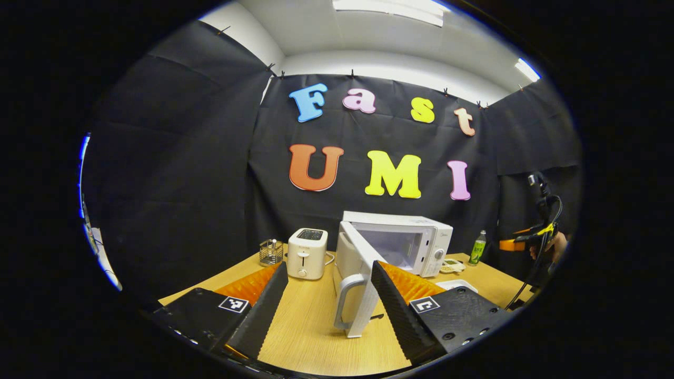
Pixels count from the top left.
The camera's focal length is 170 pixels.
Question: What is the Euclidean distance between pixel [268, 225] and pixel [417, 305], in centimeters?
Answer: 97.4

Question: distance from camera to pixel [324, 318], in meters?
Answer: 0.294

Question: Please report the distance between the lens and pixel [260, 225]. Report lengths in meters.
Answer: 0.913

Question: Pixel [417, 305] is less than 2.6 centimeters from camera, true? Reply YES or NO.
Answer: NO

